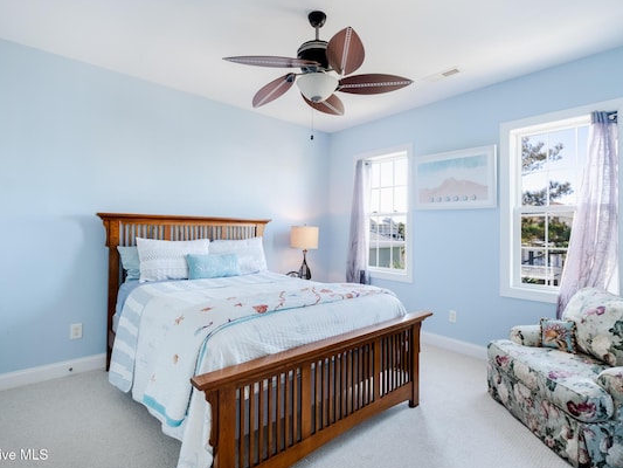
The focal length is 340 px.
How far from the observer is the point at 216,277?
10.3ft

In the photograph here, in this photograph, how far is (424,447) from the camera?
2.00 meters

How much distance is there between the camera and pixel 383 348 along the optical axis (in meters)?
2.32

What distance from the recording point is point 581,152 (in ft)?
9.61

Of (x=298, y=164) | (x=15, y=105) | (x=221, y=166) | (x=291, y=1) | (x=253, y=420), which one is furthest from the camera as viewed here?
(x=298, y=164)

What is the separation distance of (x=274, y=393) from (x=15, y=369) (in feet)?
7.61

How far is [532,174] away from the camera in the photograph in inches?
126

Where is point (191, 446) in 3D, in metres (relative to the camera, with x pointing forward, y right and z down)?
(1.51, -0.53, 0.93)

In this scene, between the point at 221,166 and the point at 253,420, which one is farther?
the point at 221,166

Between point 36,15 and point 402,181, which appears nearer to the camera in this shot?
point 36,15

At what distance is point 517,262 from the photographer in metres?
3.23

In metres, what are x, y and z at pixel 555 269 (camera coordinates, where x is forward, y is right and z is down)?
(3.06, 2.21, 0.32)

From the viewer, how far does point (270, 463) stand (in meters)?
1.67

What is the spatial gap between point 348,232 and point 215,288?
2540mm

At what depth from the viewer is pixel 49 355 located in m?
2.89

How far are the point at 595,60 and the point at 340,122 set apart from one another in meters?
2.65

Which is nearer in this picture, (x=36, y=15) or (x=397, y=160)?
(x=36, y=15)

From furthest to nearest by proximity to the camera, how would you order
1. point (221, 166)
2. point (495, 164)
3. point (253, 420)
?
point (221, 166), point (495, 164), point (253, 420)

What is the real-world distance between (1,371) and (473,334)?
4116 mm

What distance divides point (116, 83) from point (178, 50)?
86cm

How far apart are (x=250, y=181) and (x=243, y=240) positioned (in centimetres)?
86

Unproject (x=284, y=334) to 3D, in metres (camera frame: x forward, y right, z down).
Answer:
(1.87, -0.15, 0.54)

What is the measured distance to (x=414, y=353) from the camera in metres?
2.50
